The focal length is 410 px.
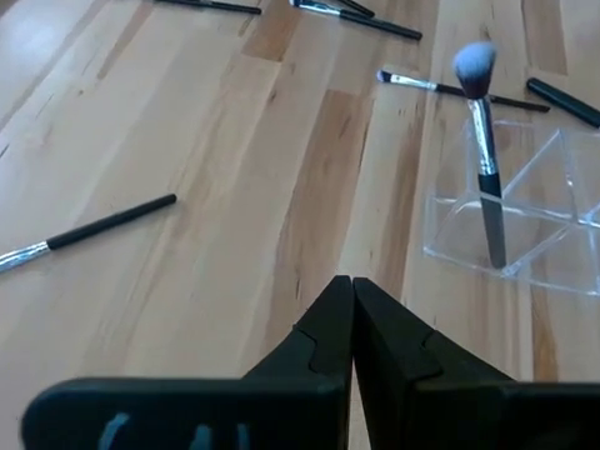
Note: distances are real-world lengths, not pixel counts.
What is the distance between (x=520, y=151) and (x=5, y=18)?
464 millimetres

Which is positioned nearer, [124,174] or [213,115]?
[124,174]

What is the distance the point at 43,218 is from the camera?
279 millimetres

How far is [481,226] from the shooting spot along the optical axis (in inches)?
11.44

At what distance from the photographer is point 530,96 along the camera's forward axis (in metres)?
0.359

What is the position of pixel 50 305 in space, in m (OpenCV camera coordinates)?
(-0.151, 0.049, 0.251)

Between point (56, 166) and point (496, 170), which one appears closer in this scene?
point (496, 170)

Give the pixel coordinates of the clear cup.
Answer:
(568, 219)

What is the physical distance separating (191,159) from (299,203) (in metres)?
0.088

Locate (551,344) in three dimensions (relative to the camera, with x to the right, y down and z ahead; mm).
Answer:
(163, 77, 251)

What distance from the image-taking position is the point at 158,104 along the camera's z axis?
13.11 inches

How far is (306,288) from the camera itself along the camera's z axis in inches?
10.36

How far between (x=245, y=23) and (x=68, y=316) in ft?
0.972

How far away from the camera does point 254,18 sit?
39.2cm

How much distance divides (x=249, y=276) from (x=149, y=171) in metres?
0.112

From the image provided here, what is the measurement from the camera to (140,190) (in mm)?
293

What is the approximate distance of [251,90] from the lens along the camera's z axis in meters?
0.345

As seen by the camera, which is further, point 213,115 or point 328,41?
point 328,41
